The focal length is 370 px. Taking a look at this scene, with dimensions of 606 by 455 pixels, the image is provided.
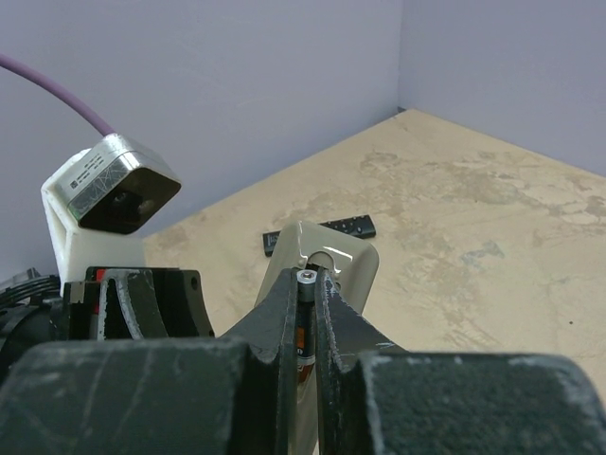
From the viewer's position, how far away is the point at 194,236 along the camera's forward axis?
0.548 meters

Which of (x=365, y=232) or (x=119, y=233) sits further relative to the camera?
(x=365, y=232)

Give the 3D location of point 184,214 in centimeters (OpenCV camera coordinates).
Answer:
(-20.9, -3.1, 61.6)

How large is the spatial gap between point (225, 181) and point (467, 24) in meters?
0.481

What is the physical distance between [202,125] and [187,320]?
433 mm

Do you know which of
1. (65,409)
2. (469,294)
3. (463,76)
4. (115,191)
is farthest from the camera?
(463,76)

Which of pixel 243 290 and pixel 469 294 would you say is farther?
pixel 243 290

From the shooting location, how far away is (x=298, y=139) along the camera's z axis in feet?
2.257

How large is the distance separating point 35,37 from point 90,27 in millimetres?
57

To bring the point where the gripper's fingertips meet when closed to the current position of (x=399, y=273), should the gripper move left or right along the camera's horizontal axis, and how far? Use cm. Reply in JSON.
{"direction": "right", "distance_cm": 10.9}

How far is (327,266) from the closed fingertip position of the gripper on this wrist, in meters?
0.014

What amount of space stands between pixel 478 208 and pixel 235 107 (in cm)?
39.5

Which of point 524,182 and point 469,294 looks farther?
point 524,182

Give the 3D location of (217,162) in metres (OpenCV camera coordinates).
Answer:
(-0.152, -0.115, 0.609)

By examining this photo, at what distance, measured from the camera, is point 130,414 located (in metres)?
0.030

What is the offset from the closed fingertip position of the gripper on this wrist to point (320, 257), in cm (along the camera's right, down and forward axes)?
(0.6, -0.8, 1.1)

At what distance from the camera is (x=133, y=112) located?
49.7 cm

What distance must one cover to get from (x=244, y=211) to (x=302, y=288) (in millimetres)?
463

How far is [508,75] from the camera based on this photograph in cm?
59.7

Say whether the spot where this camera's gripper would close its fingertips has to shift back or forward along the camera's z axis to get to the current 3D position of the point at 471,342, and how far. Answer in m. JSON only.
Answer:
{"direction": "forward", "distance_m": 0.225}

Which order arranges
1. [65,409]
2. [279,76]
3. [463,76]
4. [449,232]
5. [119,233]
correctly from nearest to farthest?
[65,409] < [119,233] < [449,232] < [279,76] < [463,76]

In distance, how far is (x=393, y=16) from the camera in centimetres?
68.9

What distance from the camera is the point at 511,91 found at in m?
0.605

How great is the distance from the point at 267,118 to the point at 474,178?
0.349 m

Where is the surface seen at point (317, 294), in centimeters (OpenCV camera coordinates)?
(0.2, 1.9, 11.4)

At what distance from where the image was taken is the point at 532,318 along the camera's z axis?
0.387m

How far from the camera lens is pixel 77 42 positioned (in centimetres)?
42.6
